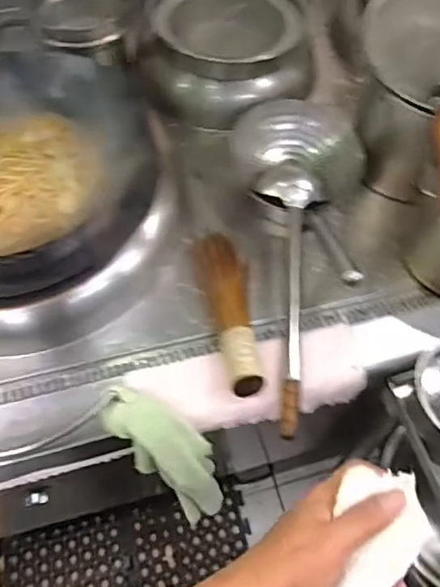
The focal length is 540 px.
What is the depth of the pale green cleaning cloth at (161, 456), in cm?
70.9
